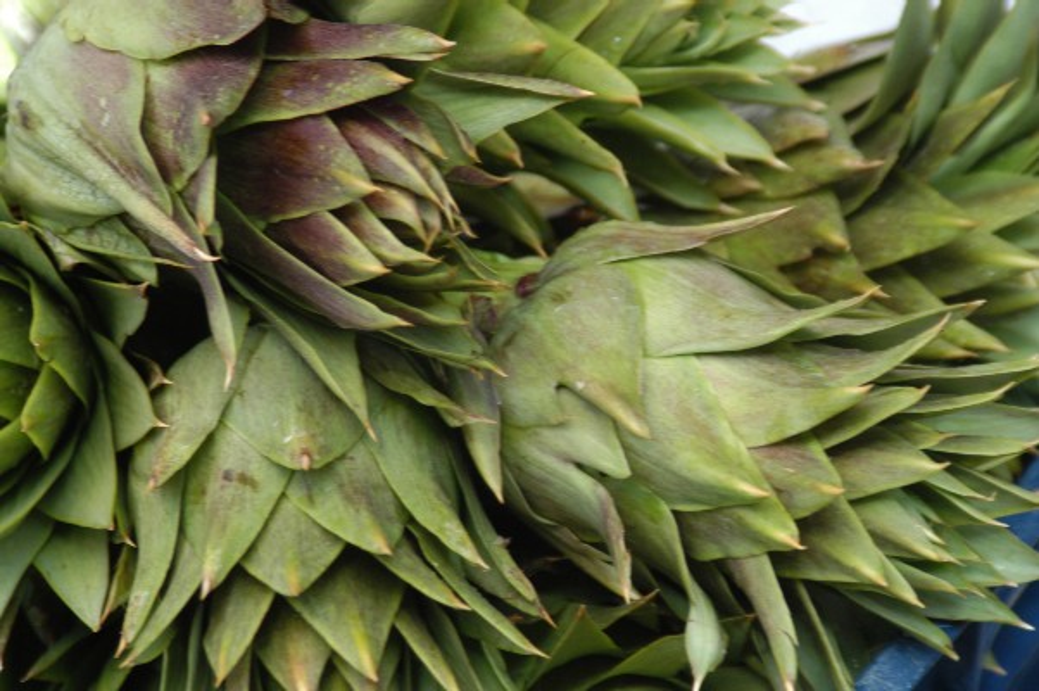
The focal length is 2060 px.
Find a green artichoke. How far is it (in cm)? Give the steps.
Pixel: (309, 531)
Endpoints: (147, 437), (530, 652)
Apparent size = √((530 - 147)² + (652 - 437)²) = 439 px
Real size ≈ 10.0 cm
Distance = focal length · real size / apparent size = 2060 · 10.0 / 439 = 46.9 cm
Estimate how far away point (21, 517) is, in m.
0.457
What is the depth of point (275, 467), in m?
0.465
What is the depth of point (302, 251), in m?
0.458
